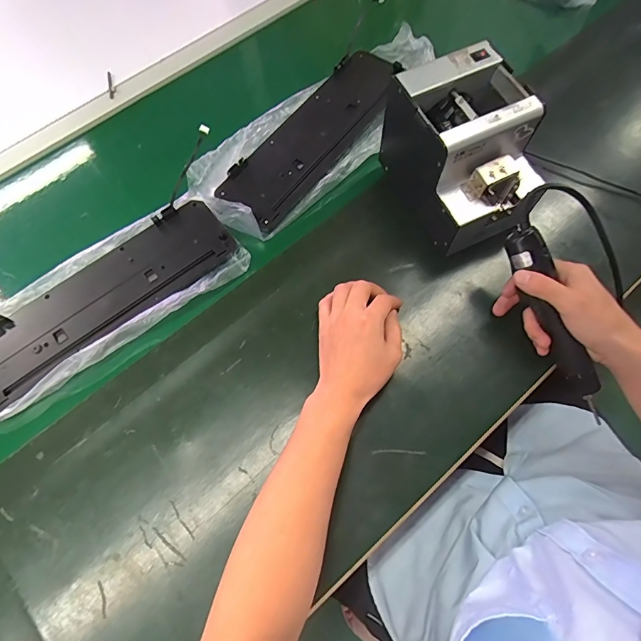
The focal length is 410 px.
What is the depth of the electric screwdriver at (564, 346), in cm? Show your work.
Opposite edges: (521, 228), (597, 424)
Actual size across the view ≈ 23.7 cm
Size in the image = sqrt((597 - 521)^2 + (424 - 228)^2) = 210 px
Depth = focal length * actual size / size in the image = 410 * 23.7 / 210 = 46.3 cm
